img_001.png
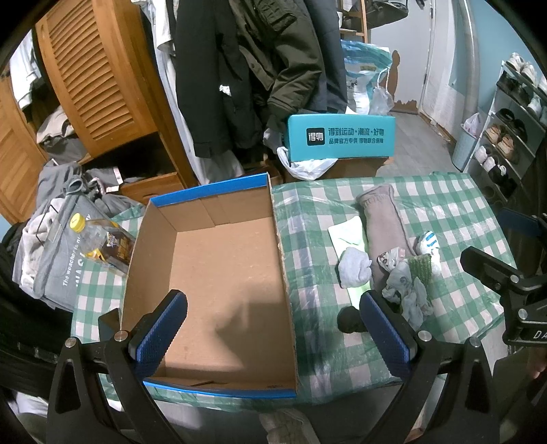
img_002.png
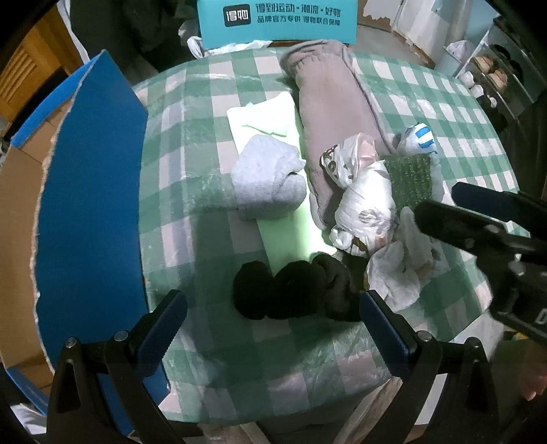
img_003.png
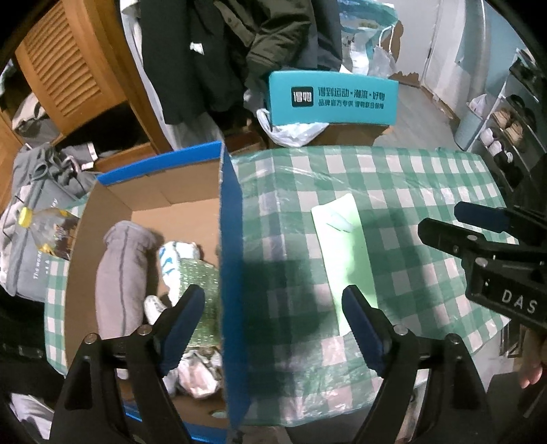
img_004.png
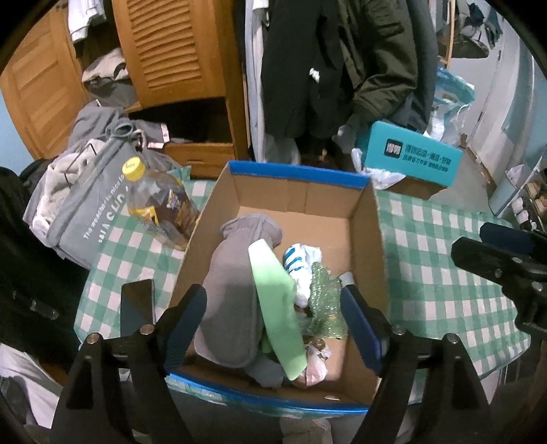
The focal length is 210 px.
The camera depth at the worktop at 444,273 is 31.0 cm.
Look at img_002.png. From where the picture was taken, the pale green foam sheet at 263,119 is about 19.3 cm away.
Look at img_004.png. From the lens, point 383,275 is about 20.1 cm away.
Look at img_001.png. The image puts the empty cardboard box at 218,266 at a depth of 36.7 cm.
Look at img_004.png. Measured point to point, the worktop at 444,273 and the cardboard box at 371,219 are 24.1 cm apart.
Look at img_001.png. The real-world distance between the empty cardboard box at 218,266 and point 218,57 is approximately 54.2 cm.
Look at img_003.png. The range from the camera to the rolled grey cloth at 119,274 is 20.6 cm.
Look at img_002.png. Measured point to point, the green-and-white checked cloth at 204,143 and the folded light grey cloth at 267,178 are 8.4 cm apart.
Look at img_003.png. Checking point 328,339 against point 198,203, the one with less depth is point 328,339.
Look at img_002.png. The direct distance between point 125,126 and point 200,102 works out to 8.6 cm.
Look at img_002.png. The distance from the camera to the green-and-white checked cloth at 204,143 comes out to 18.2 cm.
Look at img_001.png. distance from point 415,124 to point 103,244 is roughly 198.1 cm
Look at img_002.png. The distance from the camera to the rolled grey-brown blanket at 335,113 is 15.6 cm.
